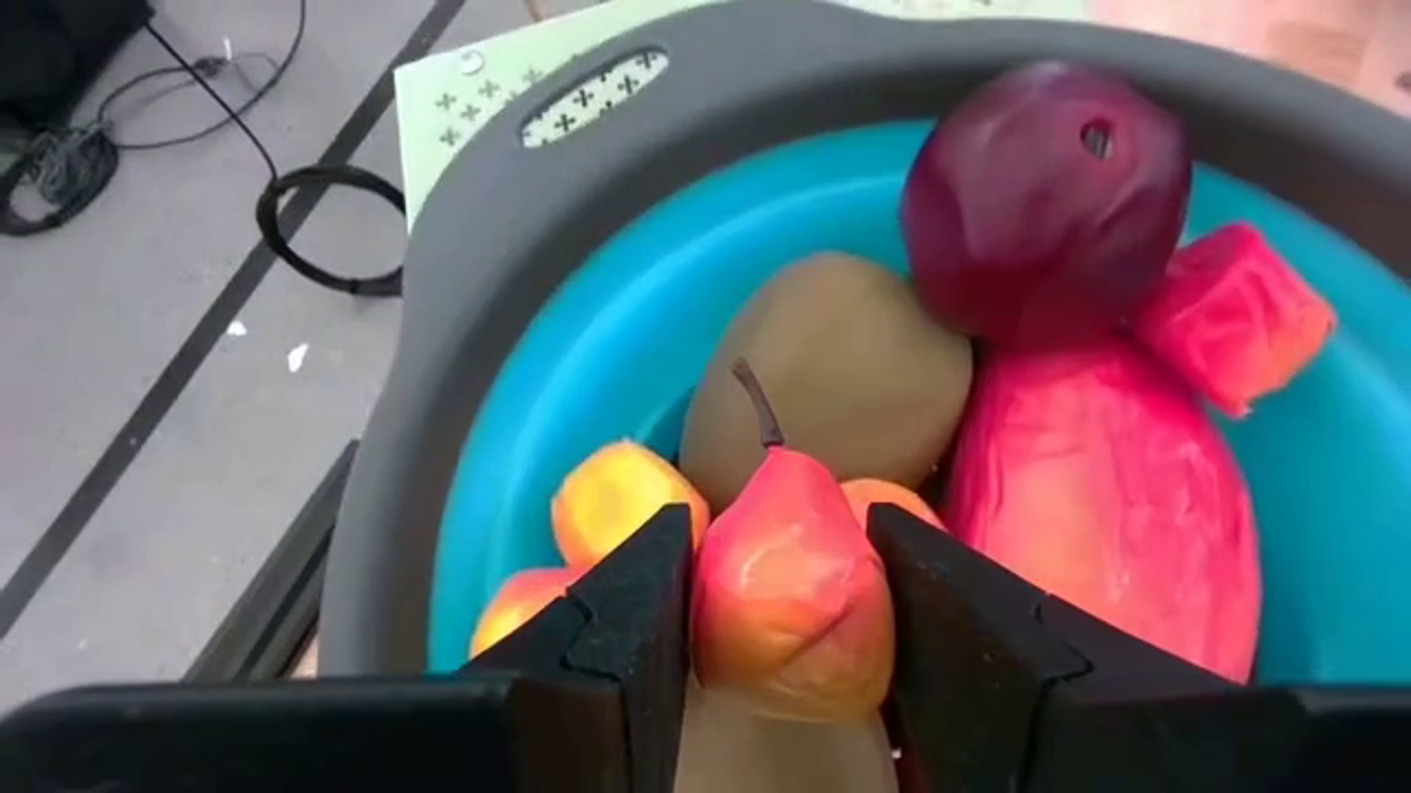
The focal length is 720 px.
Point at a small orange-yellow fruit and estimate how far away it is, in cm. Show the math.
Pixel: (625, 483)
Endpoints: (552, 513), (693, 486)
Apparent span = √((693 - 552)² + (513 - 486)²) = 144 px
True span ≈ 2.8 cm
Distance from the camera = focal length × true span / apparent span = 720 × 2.8 / 144 = 14.0 cm
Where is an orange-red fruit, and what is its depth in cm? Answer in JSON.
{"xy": [1237, 322], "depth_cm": 11.7}
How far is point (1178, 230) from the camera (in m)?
0.114
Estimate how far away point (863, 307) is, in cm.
13.6
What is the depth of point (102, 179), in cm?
166.6
